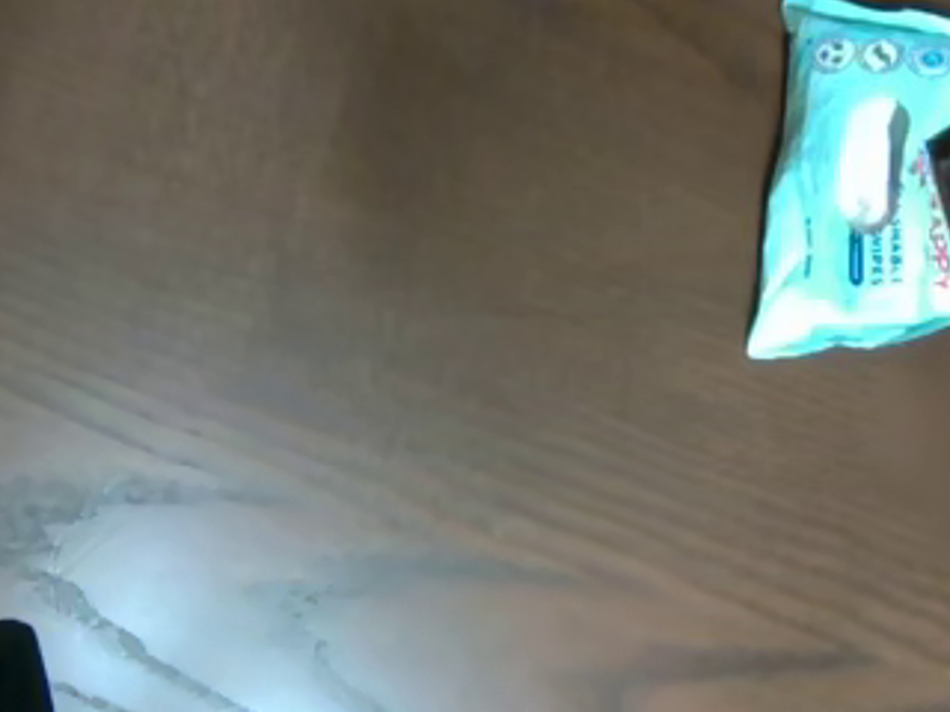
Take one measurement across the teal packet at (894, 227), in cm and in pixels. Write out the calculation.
Physical size ≈ 11.9 cm
Edges: (882, 344), (917, 13)
Size in the image = sqrt((917 - 882)^2 + (344 - 13)^2) = 333 px
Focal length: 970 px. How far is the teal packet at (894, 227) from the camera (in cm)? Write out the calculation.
Depth = focal length * physical size / size in the image = 970 * 11.9 / 333 = 34.7 cm
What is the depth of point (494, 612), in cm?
33.0
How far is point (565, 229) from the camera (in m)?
0.331
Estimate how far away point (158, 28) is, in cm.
30.5
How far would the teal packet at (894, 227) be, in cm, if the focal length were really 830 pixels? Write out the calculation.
Depth = focal length * physical size / size in the image = 830 * 11.9 / 333 = 29.7 cm
